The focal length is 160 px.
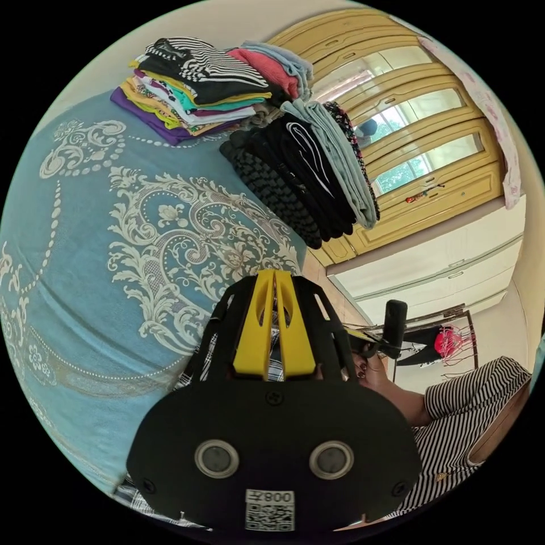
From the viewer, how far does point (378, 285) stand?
193.6 cm

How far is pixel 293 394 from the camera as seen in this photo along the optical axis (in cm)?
4.8

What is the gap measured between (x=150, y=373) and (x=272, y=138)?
552 millimetres

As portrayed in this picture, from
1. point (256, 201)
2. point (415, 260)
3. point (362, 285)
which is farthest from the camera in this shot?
point (362, 285)

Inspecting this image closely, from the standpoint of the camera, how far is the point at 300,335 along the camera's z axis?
76 millimetres

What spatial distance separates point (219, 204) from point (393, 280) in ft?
7.22

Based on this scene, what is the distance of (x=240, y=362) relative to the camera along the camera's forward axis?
0.06m

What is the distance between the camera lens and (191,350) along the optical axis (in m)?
0.22

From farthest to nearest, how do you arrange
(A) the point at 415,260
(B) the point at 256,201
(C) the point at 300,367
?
(A) the point at 415,260
(B) the point at 256,201
(C) the point at 300,367

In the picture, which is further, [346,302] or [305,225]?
[346,302]

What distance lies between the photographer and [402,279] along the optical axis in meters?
1.70

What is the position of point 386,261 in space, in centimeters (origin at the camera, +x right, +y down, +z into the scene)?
(126.1, -18.2, 155.7)

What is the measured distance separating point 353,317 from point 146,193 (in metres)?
2.75

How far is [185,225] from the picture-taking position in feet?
0.91

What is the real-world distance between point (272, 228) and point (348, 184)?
25.6 cm

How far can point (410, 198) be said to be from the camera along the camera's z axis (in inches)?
40.06

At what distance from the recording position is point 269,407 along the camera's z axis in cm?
4.4

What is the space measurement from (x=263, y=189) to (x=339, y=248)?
1.52 metres

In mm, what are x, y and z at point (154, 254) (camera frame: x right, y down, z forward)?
(-208, -41, 224)

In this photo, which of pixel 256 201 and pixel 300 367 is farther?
pixel 256 201

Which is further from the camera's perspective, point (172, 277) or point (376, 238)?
point (376, 238)

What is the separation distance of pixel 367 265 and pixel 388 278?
0.44 m

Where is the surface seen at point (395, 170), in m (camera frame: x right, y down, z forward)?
(1.020, -0.911, 0.937)
